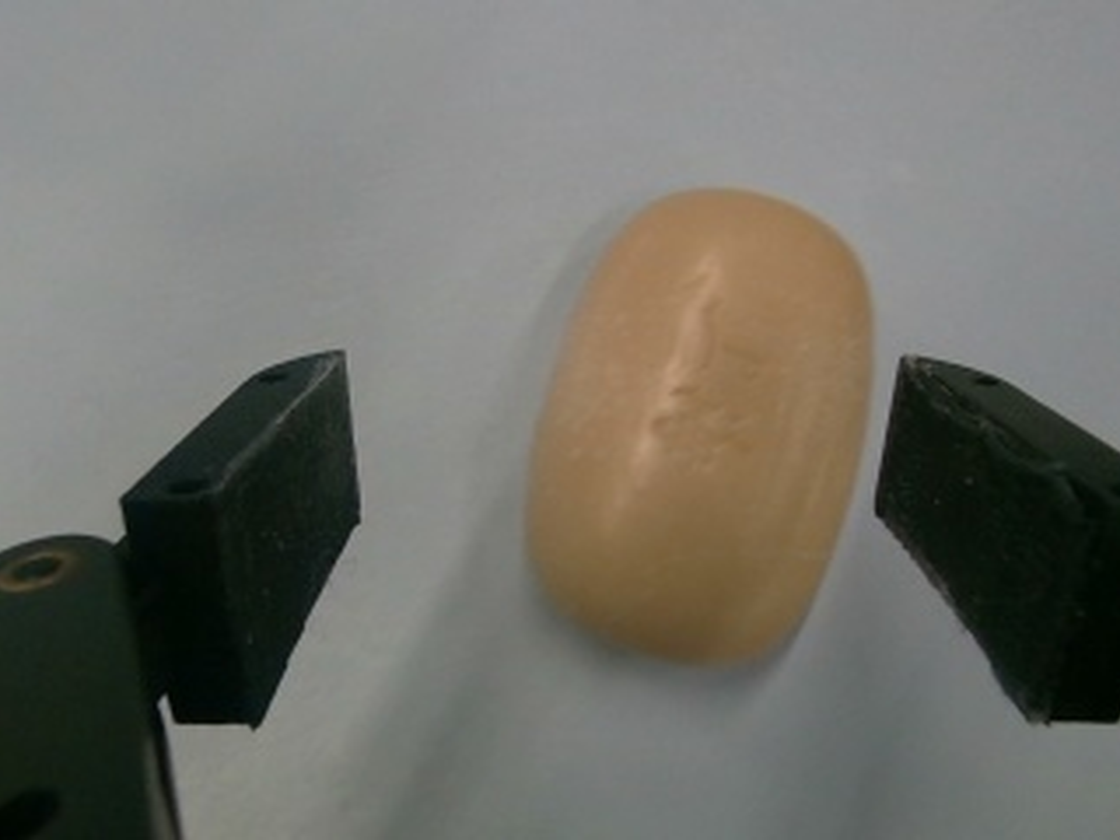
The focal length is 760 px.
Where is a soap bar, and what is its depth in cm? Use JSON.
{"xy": [701, 414], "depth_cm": 13.6}
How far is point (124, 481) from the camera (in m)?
0.155
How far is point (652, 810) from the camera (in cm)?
13.8
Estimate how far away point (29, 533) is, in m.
0.153
